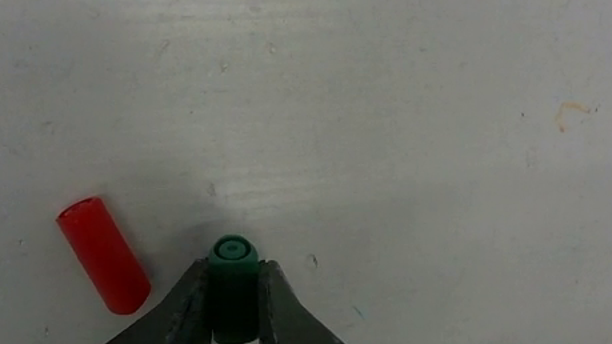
What is the longest dimension of the red cap? [millimetres] A rough figure will do. Answer in JSON.
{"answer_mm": 33}
Depth to the red cap, please. [millimetres] A rough figure will do. Answer in JSON.
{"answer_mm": 131}
Determine the physical width of the red cap. [millimetres] A rough figure will do. Answer in JSON.
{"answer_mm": 12}
